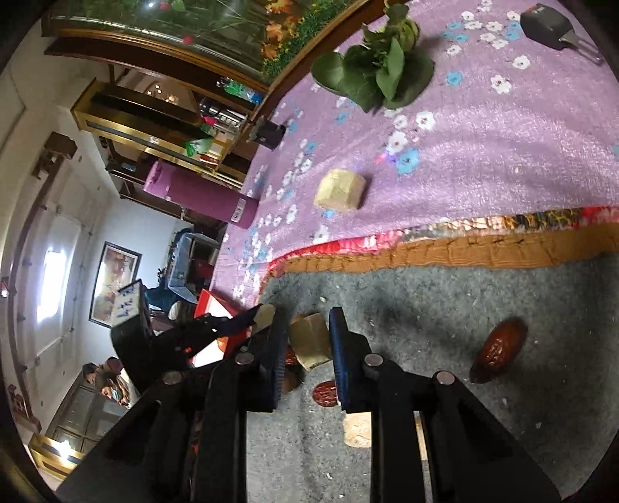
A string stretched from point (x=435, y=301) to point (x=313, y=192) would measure 0.196 m.
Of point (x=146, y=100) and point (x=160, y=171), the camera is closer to point (x=160, y=171).
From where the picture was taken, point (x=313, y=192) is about 0.270 m away.
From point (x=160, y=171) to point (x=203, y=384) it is 0.388 m.
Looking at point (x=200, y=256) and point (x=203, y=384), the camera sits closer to point (x=203, y=384).
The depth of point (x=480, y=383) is 0.076 m.
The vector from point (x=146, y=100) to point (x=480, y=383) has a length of 2.666 m.
